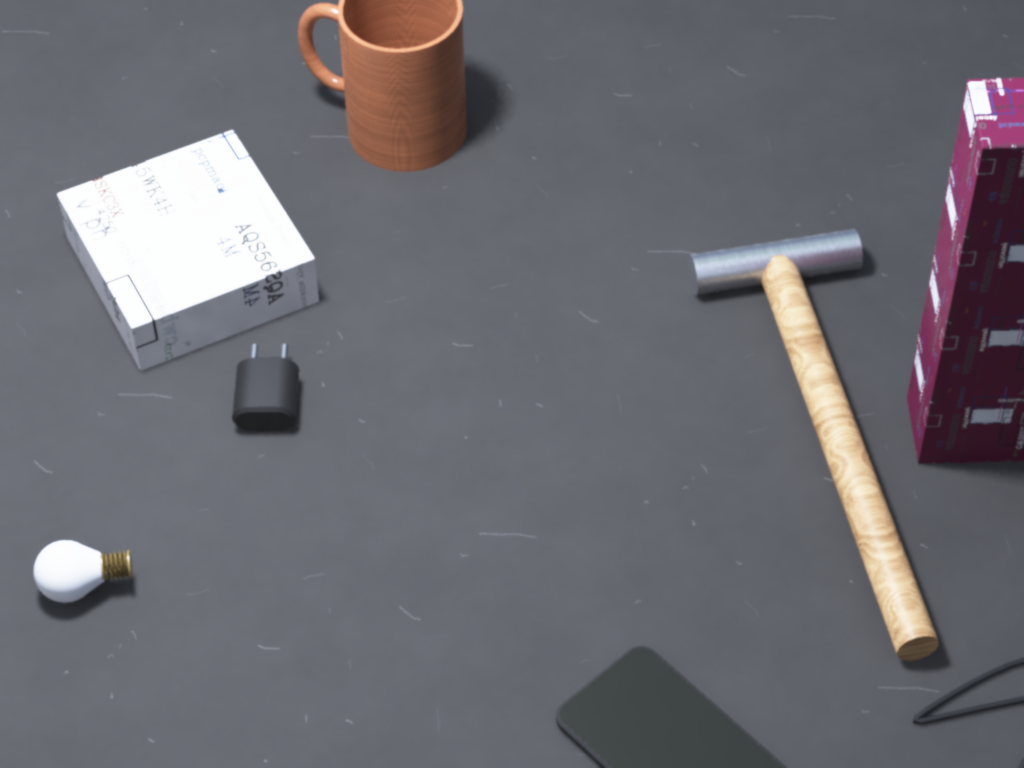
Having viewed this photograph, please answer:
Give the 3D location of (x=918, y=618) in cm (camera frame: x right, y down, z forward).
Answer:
(23.1, 13.3, 134.6)

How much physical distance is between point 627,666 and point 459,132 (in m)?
0.44

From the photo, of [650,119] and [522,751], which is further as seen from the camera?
[650,119]

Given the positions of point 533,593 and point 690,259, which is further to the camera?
point 690,259

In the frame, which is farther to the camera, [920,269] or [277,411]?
[920,269]

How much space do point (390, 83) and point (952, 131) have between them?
1.288 ft

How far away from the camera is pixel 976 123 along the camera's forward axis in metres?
1.25

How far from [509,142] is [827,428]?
332 mm

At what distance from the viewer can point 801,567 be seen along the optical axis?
4.594 feet

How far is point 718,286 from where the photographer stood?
4.997ft

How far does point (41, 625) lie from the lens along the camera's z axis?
137.9cm

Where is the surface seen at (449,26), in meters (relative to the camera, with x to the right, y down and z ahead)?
(-0.042, -0.241, 1.591)

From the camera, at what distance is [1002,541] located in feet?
4.63

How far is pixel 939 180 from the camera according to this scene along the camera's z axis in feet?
5.25

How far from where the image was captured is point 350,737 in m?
1.33

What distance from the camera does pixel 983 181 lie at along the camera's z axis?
1.26 metres

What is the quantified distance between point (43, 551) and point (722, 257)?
18.46 inches
